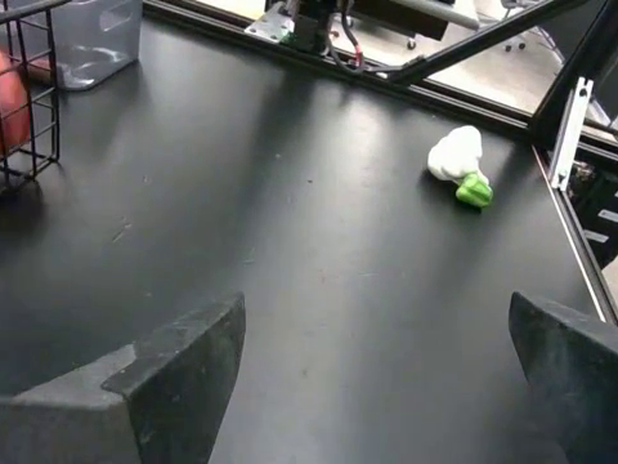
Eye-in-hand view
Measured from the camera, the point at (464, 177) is 428 millimetres away.
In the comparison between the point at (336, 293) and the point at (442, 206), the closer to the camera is the point at (336, 293).
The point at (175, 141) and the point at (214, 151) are 36 millimetres apart.
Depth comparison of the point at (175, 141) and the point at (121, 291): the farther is the point at (175, 141).
